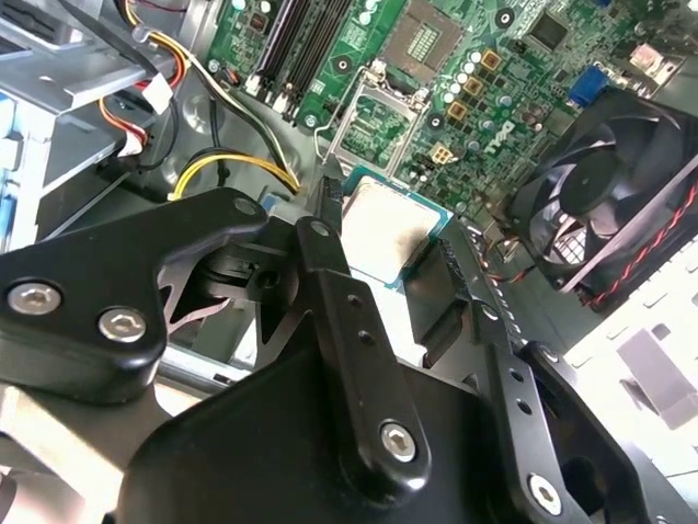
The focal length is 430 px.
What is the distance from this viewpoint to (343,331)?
0.079m

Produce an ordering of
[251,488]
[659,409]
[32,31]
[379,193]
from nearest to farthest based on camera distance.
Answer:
[251,488]
[379,193]
[32,31]
[659,409]

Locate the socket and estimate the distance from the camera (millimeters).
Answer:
(433, 37), 276 millimeters

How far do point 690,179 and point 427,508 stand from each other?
0.185m

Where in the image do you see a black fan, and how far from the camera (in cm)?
(613, 195), 21.1 cm

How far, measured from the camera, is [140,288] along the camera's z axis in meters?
0.072

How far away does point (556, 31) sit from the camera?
275 millimetres

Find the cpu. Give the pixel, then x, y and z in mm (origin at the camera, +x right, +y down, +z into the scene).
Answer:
[389, 224], at (14, -13, 148)

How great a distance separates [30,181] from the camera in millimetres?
175

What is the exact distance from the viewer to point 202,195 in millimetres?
103

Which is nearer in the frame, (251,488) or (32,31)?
(251,488)

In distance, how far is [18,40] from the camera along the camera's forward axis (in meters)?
0.191

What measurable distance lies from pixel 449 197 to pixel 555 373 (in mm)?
243

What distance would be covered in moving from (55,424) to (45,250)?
28mm

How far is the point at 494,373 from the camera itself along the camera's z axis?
0.302ft

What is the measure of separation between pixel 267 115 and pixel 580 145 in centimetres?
20.6

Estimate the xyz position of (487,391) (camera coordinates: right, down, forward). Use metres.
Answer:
(0.028, 0.027, 0.088)

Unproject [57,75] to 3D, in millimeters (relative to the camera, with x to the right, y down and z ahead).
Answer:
(-126, -81, 184)

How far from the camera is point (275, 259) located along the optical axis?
107 mm
